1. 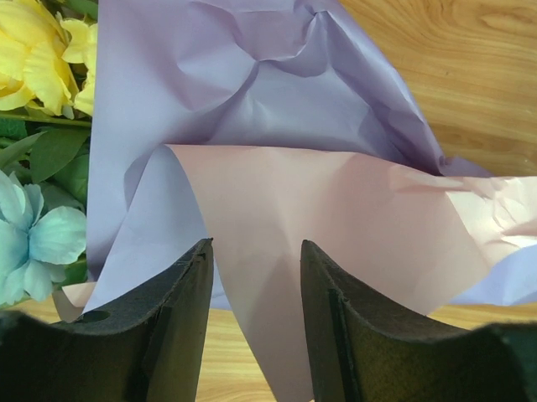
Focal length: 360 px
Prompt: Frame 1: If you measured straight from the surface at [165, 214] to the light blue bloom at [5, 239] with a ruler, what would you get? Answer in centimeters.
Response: ~7.0cm

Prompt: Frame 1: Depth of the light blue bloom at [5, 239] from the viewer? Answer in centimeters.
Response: Maybe 15.6cm.

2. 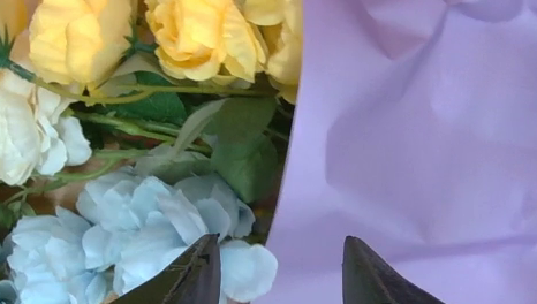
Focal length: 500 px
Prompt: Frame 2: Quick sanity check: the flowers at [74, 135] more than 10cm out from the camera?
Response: yes

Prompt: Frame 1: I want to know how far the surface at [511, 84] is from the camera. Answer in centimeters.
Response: It's about 29.5cm away.

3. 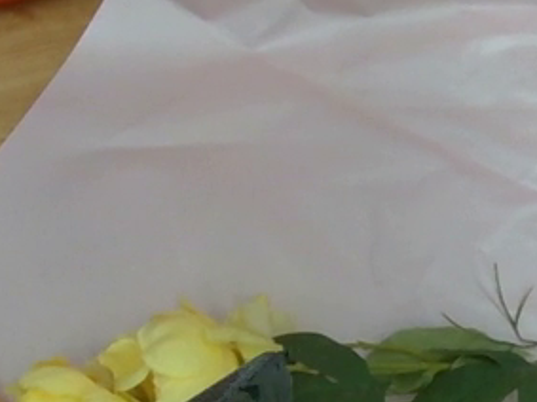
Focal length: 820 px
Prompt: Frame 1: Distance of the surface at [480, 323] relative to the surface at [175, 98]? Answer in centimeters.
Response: Estimated: 32.1cm.

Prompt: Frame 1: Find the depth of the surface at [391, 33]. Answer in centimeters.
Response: About 26.7cm from the camera.

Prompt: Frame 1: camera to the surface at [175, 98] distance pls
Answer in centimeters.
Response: 16.6cm.

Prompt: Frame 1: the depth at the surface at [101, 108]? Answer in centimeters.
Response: The camera is 15.0cm from the surface at [101, 108].

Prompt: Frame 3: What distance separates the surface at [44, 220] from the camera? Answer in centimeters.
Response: The camera is 41.8cm from the surface at [44, 220].

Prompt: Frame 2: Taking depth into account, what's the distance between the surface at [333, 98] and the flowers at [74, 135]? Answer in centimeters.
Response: 11.6cm or so.

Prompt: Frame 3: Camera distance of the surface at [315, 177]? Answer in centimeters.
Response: 42.2cm, roughly.

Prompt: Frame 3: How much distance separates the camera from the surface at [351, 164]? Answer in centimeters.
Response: The camera is 42.5cm from the surface at [351, 164].

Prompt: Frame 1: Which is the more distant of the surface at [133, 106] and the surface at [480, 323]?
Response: The surface at [480, 323] is farther.

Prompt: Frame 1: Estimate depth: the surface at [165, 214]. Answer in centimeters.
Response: 17.8cm, roughly.

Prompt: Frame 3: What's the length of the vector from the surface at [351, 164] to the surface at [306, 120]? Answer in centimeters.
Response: ~3.4cm

